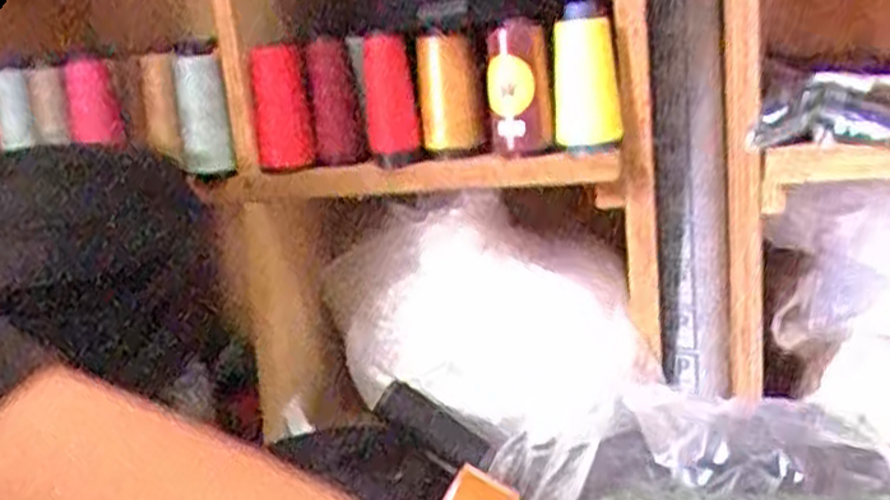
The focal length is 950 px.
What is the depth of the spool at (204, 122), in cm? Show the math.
Edge pixels: (195, 54), (208, 176)
Actual span ≈ 10.8 cm
Span in the image = √((208 - 195)² + (176 - 54)²) = 123 px
Distance = focal length × actual span / span in the image = 950 × 10.8 / 123 = 83.4 cm
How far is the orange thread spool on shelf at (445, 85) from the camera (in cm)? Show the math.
Edge pixels: (443, 34), (452, 152)
Actual span ≈ 9.7 cm
Span in the image = √((452 - 443)² + (152 - 34)²) = 118 px
Distance = focal length × actual span / span in the image = 950 × 9.7 / 118 = 78.1 cm
